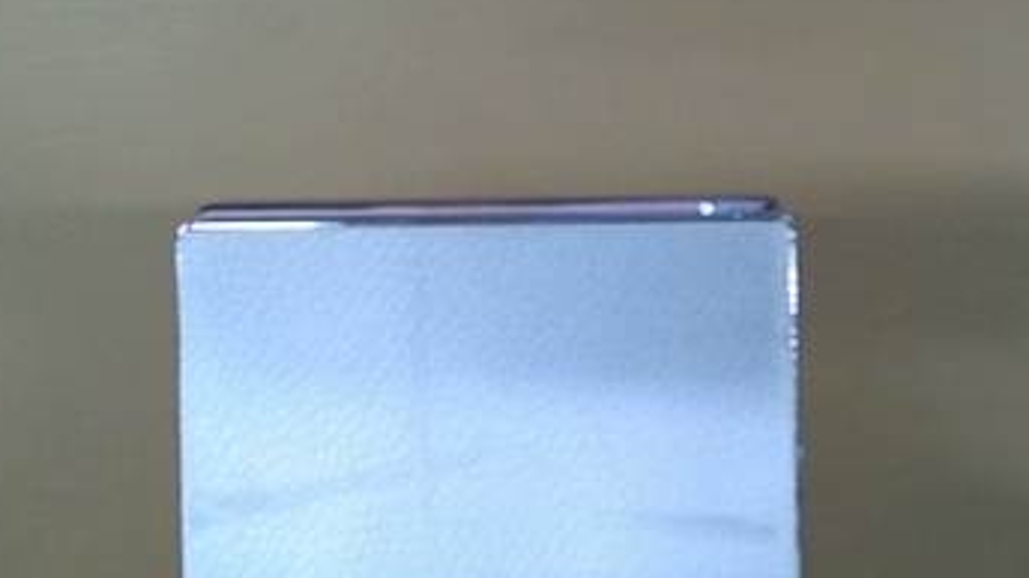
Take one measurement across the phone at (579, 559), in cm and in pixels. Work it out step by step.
Real span ~ 7.2 cm
Opposite edges: (183, 564), (797, 557)
Span in the image = sqrt((797 - 183)**2 + (564 - 557)**2) = 614 px
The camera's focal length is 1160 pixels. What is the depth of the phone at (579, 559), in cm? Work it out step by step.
Depth = focal length * real span / span in the image = 1160 * 7.2 / 614 = 13.6 cm
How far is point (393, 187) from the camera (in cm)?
22.3
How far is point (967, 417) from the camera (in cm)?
22.7
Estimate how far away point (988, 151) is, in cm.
22.2
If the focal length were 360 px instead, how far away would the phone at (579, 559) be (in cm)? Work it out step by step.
Depth = focal length * real span / span in the image = 360 * 7.2 / 614 = 4.2 cm
